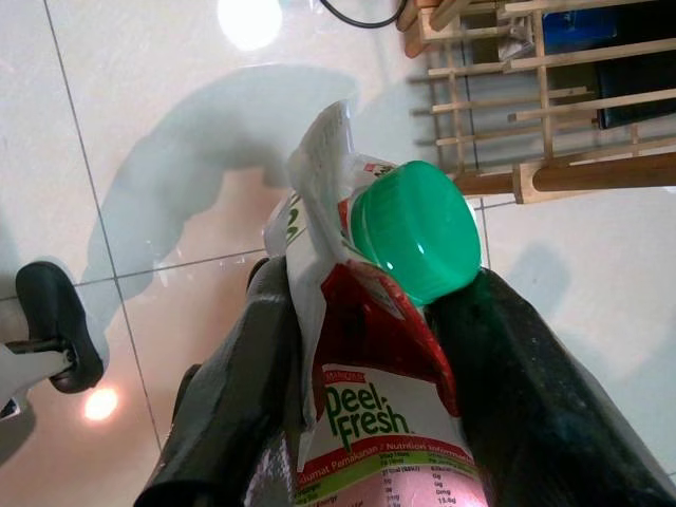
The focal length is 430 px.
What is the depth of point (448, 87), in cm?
63.5
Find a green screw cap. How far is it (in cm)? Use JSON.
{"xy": [414, 231], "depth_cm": 7.2}
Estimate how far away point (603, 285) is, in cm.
70.6
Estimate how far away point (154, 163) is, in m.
0.61
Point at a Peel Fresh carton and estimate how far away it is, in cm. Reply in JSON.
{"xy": [372, 406], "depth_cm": 9.2}
